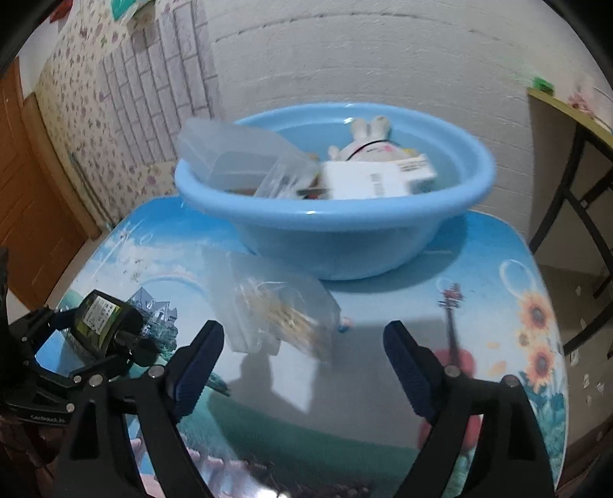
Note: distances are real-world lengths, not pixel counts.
Straight-line distance, the point at column 359, row 132 to the point at column 335, row 258: 187 millimetres.
The camera's distance to the point at column 335, row 258 comes out to 139 millimetres.
From where the picture was taken, the point at column 351, row 440 is about 100 millimetres away.
From the viewpoint of this photo, the point at column 376, row 311 is 158 millimetres away.
